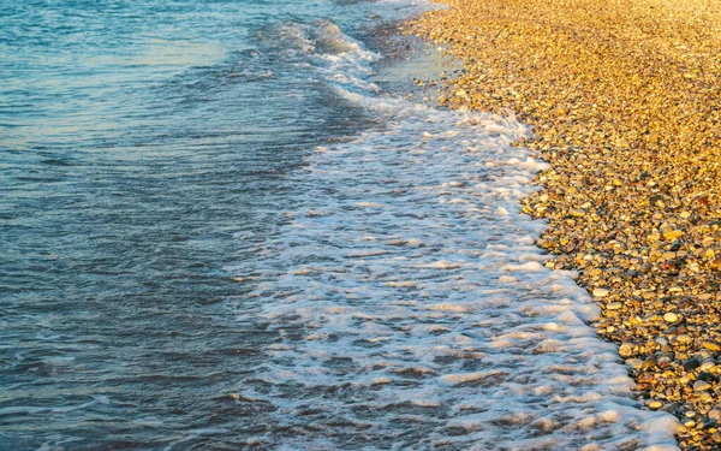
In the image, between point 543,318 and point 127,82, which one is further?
point 127,82

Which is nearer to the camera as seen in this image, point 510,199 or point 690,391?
point 690,391

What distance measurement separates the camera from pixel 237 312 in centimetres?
719

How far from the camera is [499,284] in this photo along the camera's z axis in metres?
7.67

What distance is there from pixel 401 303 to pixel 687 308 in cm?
252

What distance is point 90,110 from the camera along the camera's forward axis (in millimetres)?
14922

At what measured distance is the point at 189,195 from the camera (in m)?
10.3

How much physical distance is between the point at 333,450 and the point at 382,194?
220 inches

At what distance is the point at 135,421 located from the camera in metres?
5.52

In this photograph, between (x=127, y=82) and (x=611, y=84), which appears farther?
(x=127, y=82)

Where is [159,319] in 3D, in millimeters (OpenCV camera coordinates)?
(-1848, 860, 7062)

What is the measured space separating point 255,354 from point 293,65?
48.3 ft

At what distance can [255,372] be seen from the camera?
6.18 m

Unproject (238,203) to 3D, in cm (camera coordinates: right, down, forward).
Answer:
(-160, -28, 1008)

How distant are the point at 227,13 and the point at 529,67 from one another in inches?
680

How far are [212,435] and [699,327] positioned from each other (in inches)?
155

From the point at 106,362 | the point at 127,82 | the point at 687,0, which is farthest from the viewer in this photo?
the point at 687,0

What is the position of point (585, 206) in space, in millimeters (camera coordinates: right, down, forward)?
(2661, -227, 9086)

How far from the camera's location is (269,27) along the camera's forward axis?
2753 centimetres

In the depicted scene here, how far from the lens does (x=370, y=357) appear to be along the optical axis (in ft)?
21.0

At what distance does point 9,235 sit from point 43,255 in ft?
2.85

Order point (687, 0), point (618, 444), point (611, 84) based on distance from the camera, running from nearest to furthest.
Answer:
1. point (618, 444)
2. point (611, 84)
3. point (687, 0)

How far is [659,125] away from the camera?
11.7m
